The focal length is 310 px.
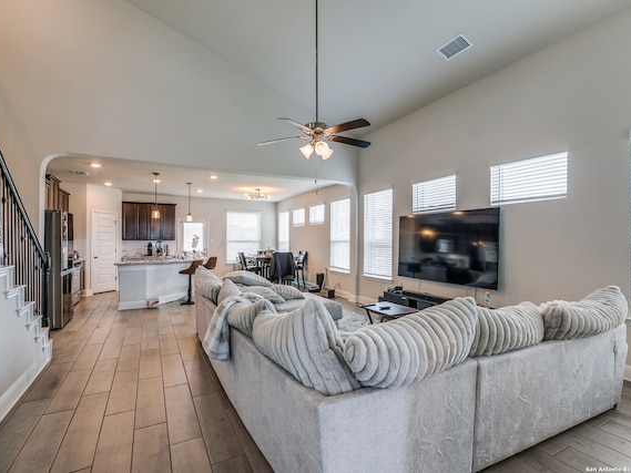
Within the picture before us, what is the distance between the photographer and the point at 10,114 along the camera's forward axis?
368cm

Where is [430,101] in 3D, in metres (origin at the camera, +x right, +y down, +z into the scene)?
(1.82, -2.13, 4.78)

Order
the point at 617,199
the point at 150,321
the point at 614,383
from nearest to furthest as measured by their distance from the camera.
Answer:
the point at 614,383 < the point at 617,199 < the point at 150,321

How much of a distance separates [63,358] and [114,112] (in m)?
3.09

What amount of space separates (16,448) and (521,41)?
5.75m

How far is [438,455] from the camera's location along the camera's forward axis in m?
1.52

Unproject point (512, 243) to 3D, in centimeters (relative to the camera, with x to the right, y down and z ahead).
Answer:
(247, 8, 376)

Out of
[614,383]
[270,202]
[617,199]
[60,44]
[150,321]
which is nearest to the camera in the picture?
[614,383]

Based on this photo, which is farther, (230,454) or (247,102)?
(247,102)

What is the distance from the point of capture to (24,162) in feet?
12.3

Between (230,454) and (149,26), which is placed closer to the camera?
(230,454)

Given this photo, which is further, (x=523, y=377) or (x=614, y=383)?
(x=614, y=383)

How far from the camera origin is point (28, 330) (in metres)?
2.90

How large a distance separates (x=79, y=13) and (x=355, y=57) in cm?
362

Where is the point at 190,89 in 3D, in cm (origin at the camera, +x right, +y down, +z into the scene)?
(-188, -222, 470)

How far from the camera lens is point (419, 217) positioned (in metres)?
4.87

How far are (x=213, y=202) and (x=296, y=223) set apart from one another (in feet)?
9.44

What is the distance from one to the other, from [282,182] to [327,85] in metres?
2.79

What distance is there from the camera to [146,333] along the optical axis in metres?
4.38

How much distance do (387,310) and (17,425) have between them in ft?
11.1

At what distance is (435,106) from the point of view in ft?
15.6

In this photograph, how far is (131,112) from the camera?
4.30m

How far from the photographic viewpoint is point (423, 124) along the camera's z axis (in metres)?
4.97
